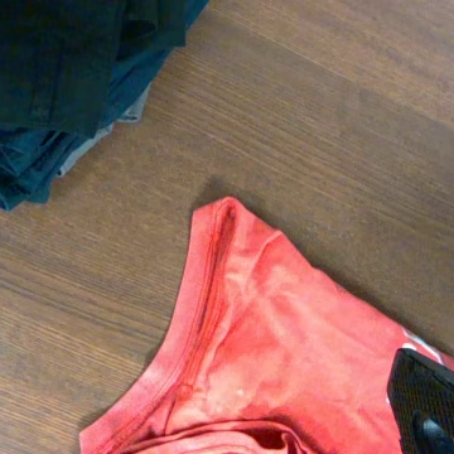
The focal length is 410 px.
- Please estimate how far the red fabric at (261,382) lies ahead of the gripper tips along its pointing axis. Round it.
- about 15 cm
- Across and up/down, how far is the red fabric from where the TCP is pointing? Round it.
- right by 5 cm / down by 16 cm
